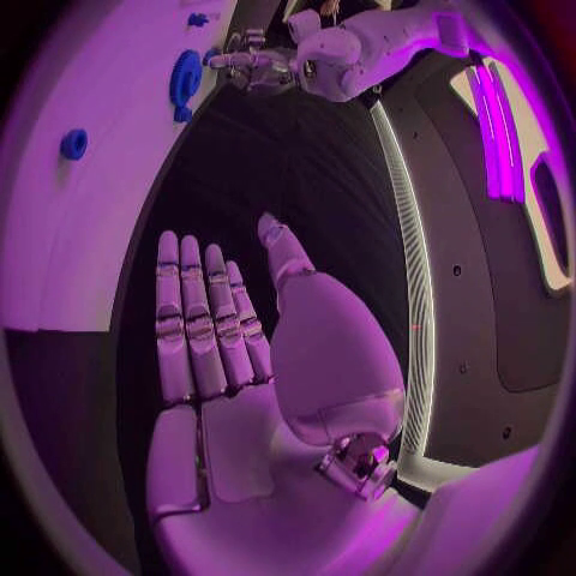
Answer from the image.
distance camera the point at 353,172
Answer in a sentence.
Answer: That's 105.1 centimetres.
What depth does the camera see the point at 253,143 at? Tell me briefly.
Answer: Approximately 65.5 centimetres.
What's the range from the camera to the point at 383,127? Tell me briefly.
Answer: Depth: 153.6 centimetres.
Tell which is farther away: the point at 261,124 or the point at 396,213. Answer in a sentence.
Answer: The point at 396,213 is the farther one.
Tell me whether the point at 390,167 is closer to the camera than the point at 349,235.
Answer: no
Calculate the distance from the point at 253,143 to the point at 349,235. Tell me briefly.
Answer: Around 65.2 centimetres, point to point.
